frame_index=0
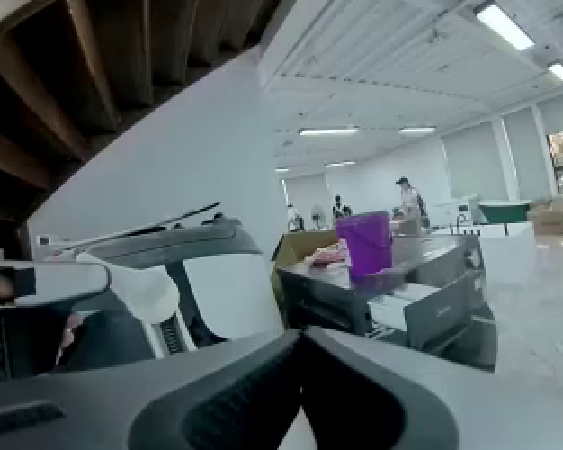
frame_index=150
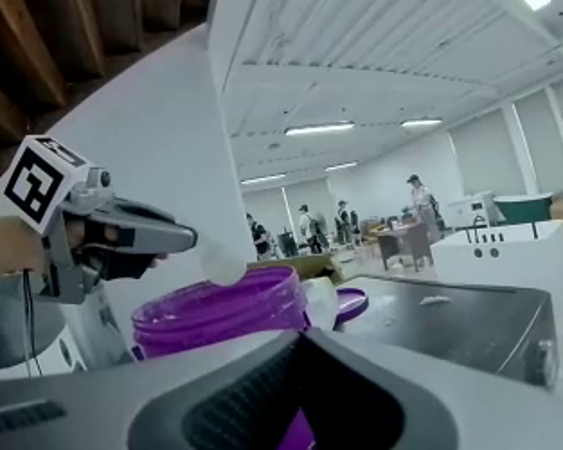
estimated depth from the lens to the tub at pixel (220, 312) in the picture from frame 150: 0.2 metres
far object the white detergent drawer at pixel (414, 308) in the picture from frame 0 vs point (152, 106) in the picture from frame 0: Point (152, 106) in the picture from frame 0
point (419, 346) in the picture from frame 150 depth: 0.3 metres
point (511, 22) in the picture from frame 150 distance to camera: 1.9 metres
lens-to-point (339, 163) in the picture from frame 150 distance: 4.6 metres
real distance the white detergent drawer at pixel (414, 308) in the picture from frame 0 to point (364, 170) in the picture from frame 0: 5.1 metres
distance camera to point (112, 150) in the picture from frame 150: 1.4 metres
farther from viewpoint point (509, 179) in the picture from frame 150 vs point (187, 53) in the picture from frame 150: Point (509, 179) in the picture from frame 150
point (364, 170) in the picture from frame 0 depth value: 5.2 metres
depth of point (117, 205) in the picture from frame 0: 1.7 metres
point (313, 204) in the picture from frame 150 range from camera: 4.8 metres
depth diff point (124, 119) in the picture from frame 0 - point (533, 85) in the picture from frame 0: -1.5 metres
